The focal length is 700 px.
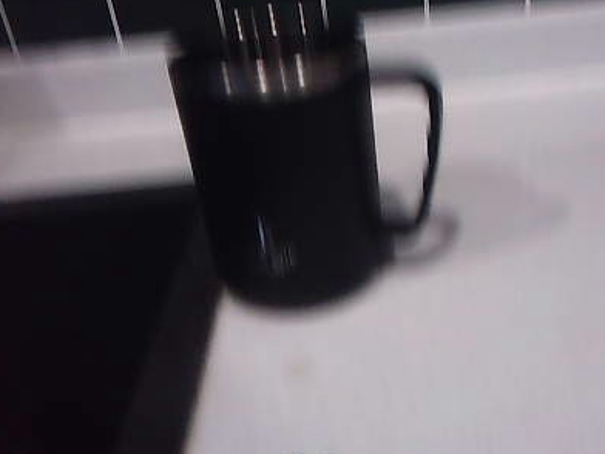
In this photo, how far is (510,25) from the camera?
1.667 ft

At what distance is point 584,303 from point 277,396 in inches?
5.41

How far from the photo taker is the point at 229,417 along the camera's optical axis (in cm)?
27.3

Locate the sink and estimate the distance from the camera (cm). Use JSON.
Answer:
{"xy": [25, 309], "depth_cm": 36.0}

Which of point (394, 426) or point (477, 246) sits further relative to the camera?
point (477, 246)

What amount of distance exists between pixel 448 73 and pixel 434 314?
0.278m

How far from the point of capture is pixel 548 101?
1.639 ft

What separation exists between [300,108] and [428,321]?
4.21 inches

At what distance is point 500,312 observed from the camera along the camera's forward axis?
299mm

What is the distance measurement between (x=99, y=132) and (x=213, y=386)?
319mm

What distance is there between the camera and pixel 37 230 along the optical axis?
0.441 metres

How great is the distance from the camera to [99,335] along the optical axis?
33.1 centimetres

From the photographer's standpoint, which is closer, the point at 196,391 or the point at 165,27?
the point at 196,391

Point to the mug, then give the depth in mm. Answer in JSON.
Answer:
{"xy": [289, 178], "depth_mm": 286}

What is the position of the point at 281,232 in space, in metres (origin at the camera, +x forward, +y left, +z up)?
(0.299, 0.009, -0.002)

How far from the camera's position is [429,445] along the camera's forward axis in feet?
0.800

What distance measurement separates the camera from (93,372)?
307mm

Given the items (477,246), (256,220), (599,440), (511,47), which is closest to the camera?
(599,440)

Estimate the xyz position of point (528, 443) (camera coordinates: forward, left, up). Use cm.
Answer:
(23.7, -7.8, -7.5)
